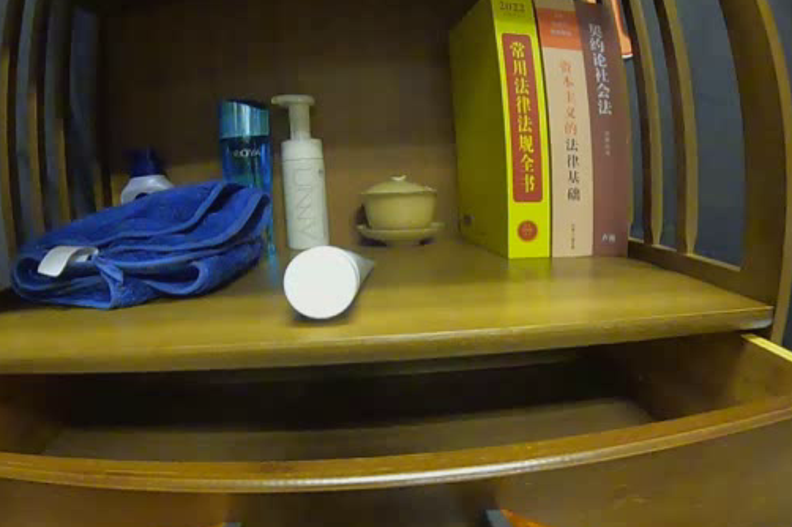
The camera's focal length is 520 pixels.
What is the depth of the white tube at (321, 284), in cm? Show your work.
True size ≈ 4.3 cm
Opposite edges: (285, 268), (357, 300)
Apparent size = √((357 - 285)² + (300 - 268)²) = 79 px
Depth = focal length × true size / apparent size = 520 × 4.3 / 79 = 28.3 cm
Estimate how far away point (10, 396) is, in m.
0.347
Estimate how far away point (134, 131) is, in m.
0.565
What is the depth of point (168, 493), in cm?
14.6
